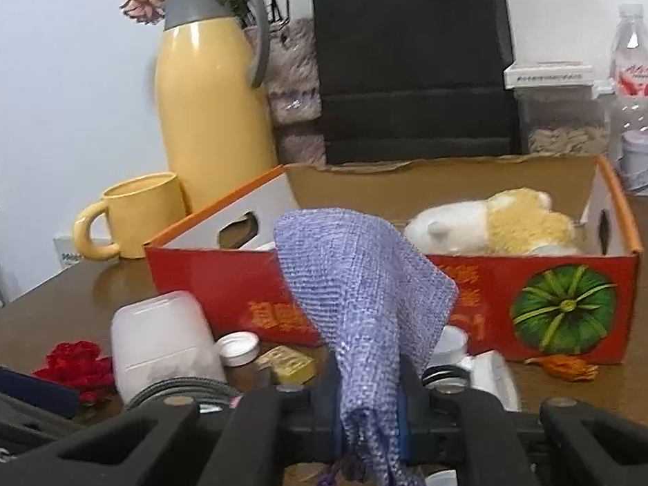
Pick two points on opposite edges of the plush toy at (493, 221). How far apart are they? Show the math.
True size ≈ 12.2 cm
Endpoints: (410, 221), (572, 221)
Size in pixels = 572 − 410 = 162 px
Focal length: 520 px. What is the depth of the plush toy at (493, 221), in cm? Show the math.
Distance = focal length × true size / size in pixels = 520 × 12.2 / 162 = 39.2 cm
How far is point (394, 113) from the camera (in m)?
0.64
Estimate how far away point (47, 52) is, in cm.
100.7
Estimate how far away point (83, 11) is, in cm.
92.0
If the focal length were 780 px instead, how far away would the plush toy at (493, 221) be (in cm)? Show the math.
Distance = focal length × true size / size in pixels = 780 × 12.2 / 162 = 58.7 cm
